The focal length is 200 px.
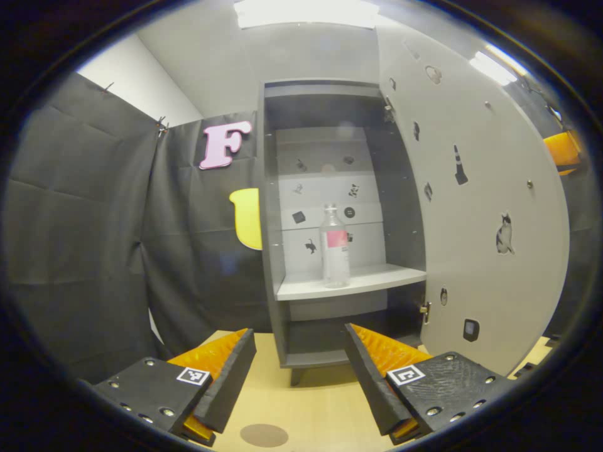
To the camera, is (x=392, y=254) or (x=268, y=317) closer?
(x=392, y=254)

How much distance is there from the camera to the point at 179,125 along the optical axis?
126.3 cm

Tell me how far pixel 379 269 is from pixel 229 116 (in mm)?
1602

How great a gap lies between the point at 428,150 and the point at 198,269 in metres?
1.27

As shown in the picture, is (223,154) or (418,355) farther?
(223,154)

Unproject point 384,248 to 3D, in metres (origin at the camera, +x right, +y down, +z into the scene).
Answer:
(0.408, 0.124, 0.917)

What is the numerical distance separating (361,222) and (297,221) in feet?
1.00

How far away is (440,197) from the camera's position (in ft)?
1.38

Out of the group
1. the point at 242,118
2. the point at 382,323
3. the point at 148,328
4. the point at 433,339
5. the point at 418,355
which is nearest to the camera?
the point at 418,355

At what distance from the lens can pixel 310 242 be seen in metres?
0.91

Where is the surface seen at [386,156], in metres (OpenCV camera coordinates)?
(0.359, -0.334, 0.742)

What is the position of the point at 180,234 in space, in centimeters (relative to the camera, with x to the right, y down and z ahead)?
(-75.2, 5.9, 108.4)

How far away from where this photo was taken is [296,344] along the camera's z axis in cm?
58.9

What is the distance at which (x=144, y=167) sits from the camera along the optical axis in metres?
1.10

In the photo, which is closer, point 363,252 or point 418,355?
point 418,355

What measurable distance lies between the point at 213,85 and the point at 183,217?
7.693ft

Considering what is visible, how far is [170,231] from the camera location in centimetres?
107.6

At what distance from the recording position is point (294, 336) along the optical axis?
26.15 inches

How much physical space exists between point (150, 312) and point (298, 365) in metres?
1.19

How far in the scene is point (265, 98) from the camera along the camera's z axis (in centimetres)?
59.9

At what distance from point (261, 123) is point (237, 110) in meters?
2.79

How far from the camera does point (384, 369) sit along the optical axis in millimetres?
81

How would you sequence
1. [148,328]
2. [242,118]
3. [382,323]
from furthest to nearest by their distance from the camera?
[242,118] > [148,328] > [382,323]
